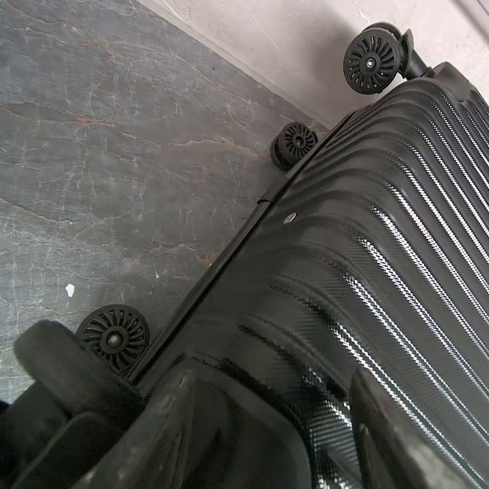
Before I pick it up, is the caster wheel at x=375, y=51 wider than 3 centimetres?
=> Yep.
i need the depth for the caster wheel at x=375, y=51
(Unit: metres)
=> About 0.265 metres.
